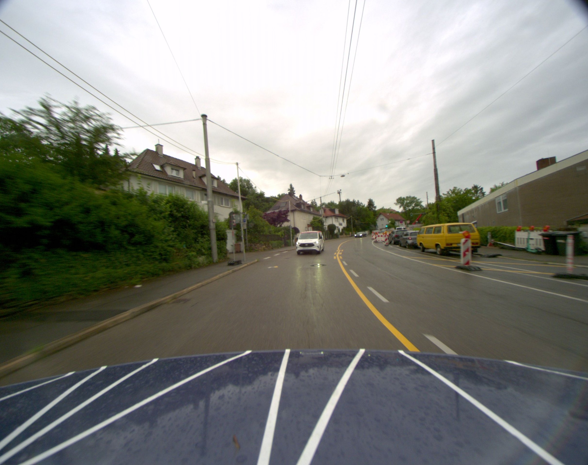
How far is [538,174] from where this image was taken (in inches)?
941

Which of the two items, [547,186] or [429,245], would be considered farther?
[547,186]

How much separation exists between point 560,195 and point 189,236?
34.7m

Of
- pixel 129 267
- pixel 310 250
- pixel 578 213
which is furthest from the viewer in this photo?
pixel 578 213

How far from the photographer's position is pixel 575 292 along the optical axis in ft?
20.0

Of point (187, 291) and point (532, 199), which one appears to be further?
point (532, 199)

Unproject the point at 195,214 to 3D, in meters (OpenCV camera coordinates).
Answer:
(-5.86, -1.04, 12.99)

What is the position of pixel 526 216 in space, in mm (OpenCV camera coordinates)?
(24567, -1610, 24086)

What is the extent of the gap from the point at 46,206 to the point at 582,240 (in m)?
19.1

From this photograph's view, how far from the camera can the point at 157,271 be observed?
28.7 feet

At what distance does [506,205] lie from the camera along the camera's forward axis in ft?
92.4

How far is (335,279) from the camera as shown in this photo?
345 inches

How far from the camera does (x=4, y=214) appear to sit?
506 cm

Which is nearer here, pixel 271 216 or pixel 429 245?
pixel 429 245

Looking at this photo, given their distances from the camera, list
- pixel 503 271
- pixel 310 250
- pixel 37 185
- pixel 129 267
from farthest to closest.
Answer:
pixel 310 250, pixel 503 271, pixel 129 267, pixel 37 185

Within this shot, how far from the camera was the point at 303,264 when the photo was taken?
45.8ft

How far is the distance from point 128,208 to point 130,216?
41 cm

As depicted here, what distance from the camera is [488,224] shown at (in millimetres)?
33061

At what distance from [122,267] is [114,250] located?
2.10ft

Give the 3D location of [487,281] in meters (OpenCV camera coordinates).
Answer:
(6.56, 1.69, 7.63)

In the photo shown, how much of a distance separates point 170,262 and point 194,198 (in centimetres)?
1780

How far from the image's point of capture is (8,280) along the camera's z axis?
432cm

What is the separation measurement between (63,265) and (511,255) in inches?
783
